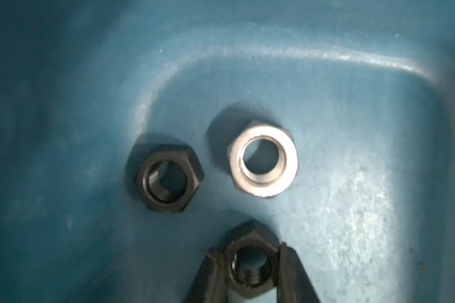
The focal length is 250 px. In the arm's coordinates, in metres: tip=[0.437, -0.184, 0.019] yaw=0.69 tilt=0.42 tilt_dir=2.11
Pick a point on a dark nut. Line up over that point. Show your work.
Dark nut: pixel (252, 241)
Spot straight below the gripper: (252, 261)
Offset right in the image ≈ 0.000 m
Offset up in the image ≈ 0.011 m
Image right, in the arm's axes = (cos(yaw), sin(yaw)) = (cos(0.69), sin(0.69)) = (0.771, 0.637)
Image up, in the arm's axes = (-sin(yaw), cos(yaw)) = (-0.637, 0.771)
Move = offset right × image right + offset up × image up = 0.000 × (0.771, 0.637) + 0.011 × (-0.637, 0.771) = (-0.007, 0.008) m
Goal = tip + move = (0.437, -0.184) + (-0.007, 0.008) = (0.430, -0.176) m
Length of the move = √((-0.007)² + 0.008²) = 0.011 m
Already lined up (within 0.02 m)? 0.011 < 0.02, so yes
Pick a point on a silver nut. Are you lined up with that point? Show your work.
Silver nut: pixel (267, 185)
Spot straight below the gripper: (252, 261)
Offset right in the image ≈ 0.006 m
Offset up in the image ≈ 0.030 m
Image right, in the arm's axes = (cos(yaw), sin(yaw)) = (cos(0.69), sin(0.69)) = (0.771, 0.637)
Image up, in the arm's axes = (-sin(yaw), cos(yaw)) = (-0.637, 0.771)
Move = offset right × image right + offset up × image up = 0.006 × (0.771, 0.637) + 0.030 × (-0.637, 0.771) = (-0.014, 0.027) m
Goal = tip + move = (0.437, -0.184) + (-0.014, 0.027) = (0.423, -0.157) m
Length of the move = √((-0.014)² + 0.027²) = 0.030 m
Lined up (within 0.02 m)? 0.030 ≥ 0.02, so no
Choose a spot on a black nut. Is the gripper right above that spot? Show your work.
Black nut: pixel (171, 159)
Spot straight below the gripper: (252, 261)
Offset right in the image ≈ -0.027 m
Offset up in the image ≈ 0.039 m
Image right, in the arm's axes = (cos(yaw), sin(yaw)) = (cos(0.69), sin(0.69)) = (0.771, 0.637)
Image up, in the arm's axes = (-sin(yaw), cos(yaw)) = (-0.637, 0.771)
Move = offset right × image right + offset up × image up = -0.027 × (0.771, 0.637) + 0.039 × (-0.637, 0.771) = (-0.046, 0.013) m
Goal = tip + move = (0.437, -0.184) + (-0.046, 0.013) = (0.391, -0.171) m
Length of the move = √((-0.046)² + 0.013²) = 0.048 m
Lined up (within 0.02 m)? 0.048 ≥ 0.02, so no
